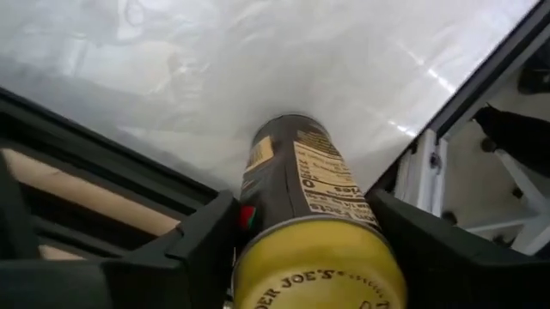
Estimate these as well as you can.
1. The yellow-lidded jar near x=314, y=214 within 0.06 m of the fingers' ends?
Yes.
